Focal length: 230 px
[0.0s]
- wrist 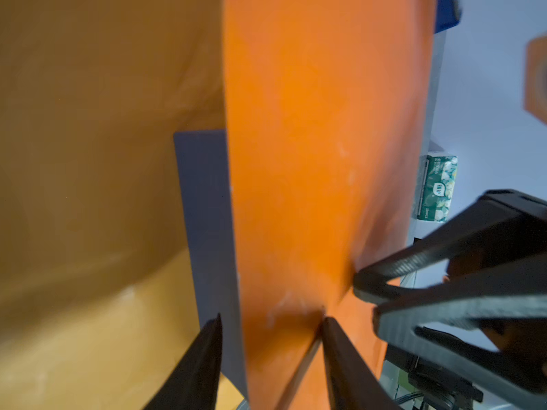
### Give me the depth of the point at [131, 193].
102 mm

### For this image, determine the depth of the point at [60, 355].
94 mm

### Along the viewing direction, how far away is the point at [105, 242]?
98 mm

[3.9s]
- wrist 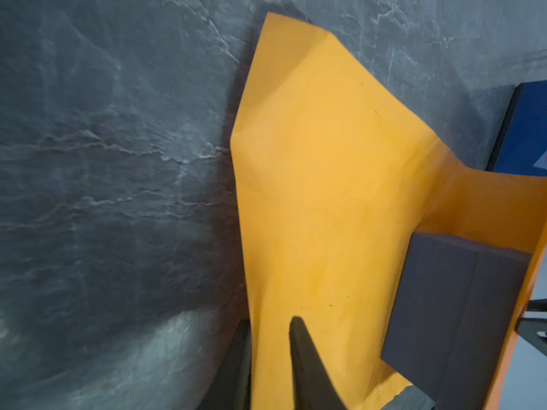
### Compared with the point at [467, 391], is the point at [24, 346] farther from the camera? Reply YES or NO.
NO

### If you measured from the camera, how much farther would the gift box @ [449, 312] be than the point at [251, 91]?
93 mm

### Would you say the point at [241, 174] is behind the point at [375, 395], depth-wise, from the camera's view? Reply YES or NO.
NO

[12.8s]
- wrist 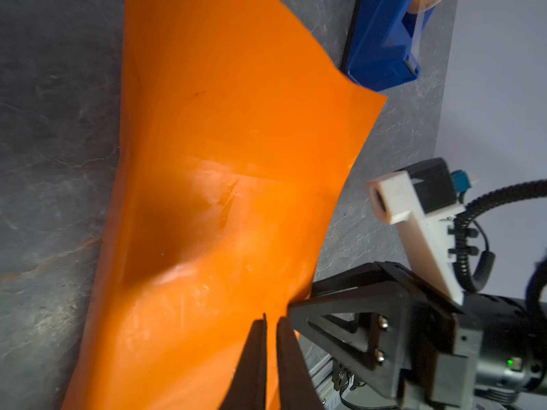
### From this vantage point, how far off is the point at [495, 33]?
468 mm

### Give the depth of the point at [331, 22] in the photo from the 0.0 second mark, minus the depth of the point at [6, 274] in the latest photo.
-72 mm

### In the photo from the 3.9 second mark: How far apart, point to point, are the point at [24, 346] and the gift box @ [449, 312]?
254 mm

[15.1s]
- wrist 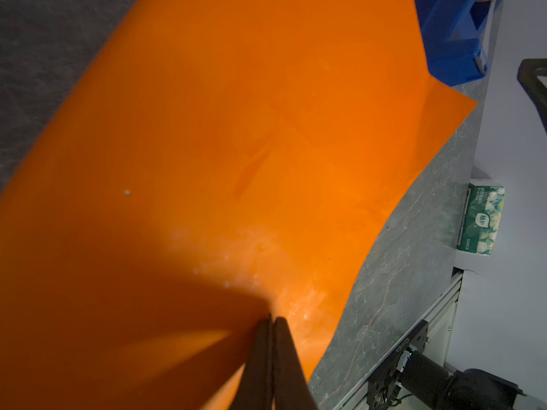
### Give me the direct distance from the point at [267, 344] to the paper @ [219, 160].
58 mm

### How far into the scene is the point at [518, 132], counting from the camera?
472 mm

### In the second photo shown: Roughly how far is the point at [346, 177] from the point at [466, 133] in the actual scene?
226 mm

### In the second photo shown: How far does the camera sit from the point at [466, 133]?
269 mm

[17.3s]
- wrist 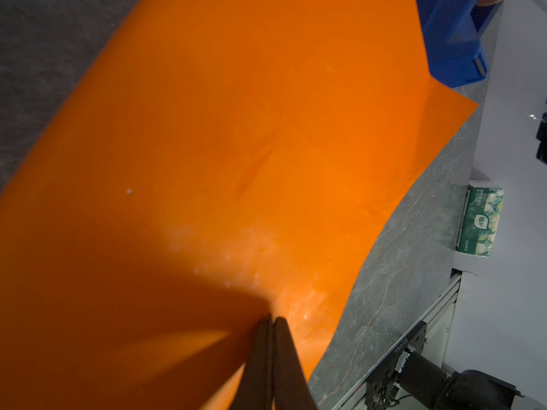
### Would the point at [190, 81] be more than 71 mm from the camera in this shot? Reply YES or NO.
NO

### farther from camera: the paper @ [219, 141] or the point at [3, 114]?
the point at [3, 114]

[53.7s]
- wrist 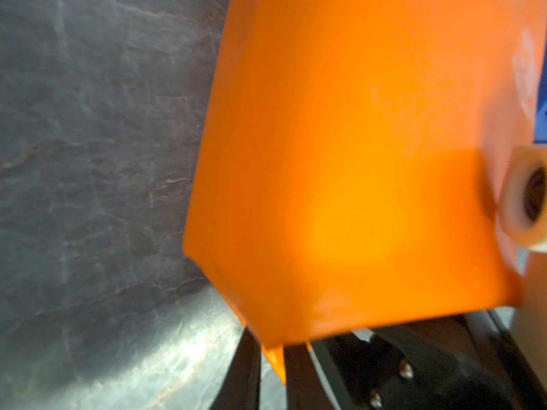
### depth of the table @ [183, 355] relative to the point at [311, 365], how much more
42 mm

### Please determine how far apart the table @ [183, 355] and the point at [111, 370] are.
29 mm

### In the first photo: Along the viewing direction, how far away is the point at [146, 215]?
108 mm

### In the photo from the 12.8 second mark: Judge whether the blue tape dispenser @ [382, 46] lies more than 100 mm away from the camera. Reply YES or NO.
YES

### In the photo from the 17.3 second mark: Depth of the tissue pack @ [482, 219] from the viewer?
491 mm

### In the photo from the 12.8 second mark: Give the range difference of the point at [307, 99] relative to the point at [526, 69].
-329 mm

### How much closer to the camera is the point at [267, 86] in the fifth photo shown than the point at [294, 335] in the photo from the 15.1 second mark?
42 mm

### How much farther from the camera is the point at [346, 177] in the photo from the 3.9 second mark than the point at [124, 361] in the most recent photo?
43 mm

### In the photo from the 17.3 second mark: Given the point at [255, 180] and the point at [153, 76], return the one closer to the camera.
the point at [153, 76]

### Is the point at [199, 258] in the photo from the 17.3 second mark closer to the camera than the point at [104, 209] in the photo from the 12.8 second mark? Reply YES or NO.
YES

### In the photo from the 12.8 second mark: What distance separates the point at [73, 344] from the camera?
154 mm

